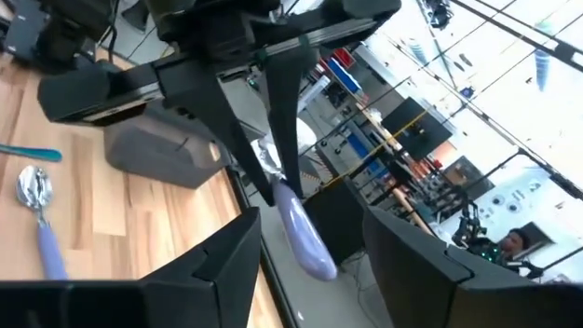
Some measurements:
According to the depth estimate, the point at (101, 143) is 481 millimetres from the camera.
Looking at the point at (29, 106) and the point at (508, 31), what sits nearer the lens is the point at (29, 106).
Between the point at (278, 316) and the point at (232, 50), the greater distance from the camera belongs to the point at (278, 316).
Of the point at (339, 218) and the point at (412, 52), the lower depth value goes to the point at (339, 218).
